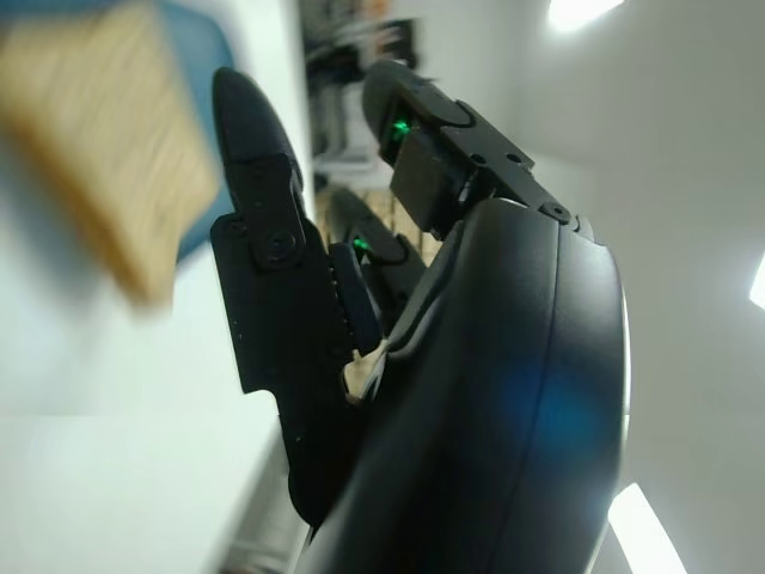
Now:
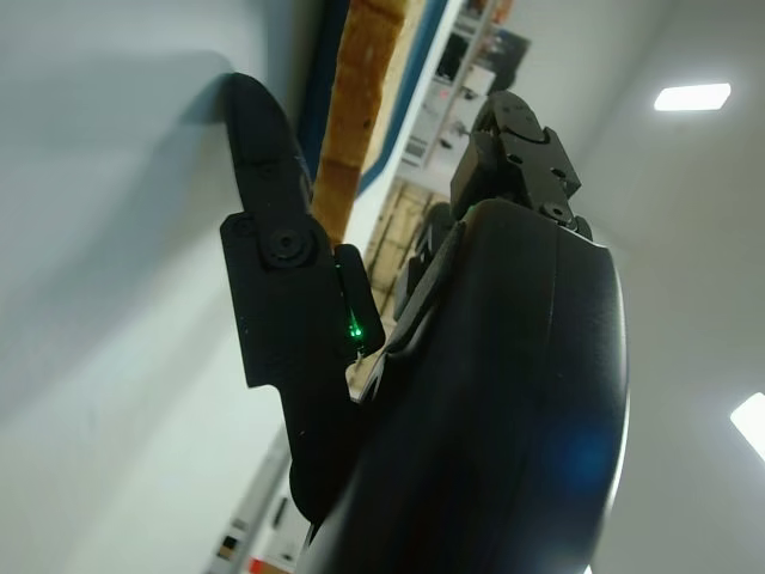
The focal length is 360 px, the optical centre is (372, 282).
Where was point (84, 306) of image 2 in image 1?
out of view
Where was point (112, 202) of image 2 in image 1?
out of view
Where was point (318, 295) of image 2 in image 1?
on the gripper
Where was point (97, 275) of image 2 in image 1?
out of view
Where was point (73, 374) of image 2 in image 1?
out of view
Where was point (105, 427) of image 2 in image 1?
out of view
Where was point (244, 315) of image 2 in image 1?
on the gripper
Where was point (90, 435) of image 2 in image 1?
out of view
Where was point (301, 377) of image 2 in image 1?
on the gripper
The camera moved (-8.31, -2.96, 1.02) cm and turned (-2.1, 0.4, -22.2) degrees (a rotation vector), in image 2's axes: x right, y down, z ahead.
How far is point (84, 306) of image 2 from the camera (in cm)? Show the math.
In image 1: out of view, so can't triangulate
Estimated depth ≈ 9.3 cm
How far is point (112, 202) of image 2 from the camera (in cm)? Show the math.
In image 1: out of view, so can't triangulate
Estimated depth ≈ 8.8 cm
